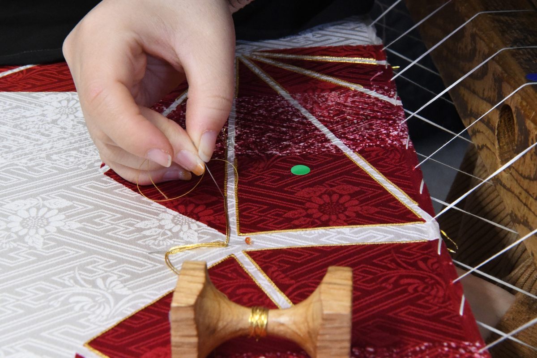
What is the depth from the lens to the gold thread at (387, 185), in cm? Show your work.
Edges: (348, 156), (425, 220)
Real size across the view: about 4.4 cm
Apparent size = sqrt((425 - 348)^2 + (220 - 156)^2) = 100 px
Focal length: about 1090 px
Distance = focal length * real size / apparent size = 1090 * 4.4 / 100 = 48.0 cm
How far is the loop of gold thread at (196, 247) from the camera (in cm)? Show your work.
Edges: (172, 271), (227, 240)
Real size across the view: about 2.6 cm
Apparent size = sqrt((227 - 172)^2 + (271 - 240)^2) = 63 px
Distance = focal length * real size / apparent size = 1090 * 2.6 / 63 = 45.0 cm
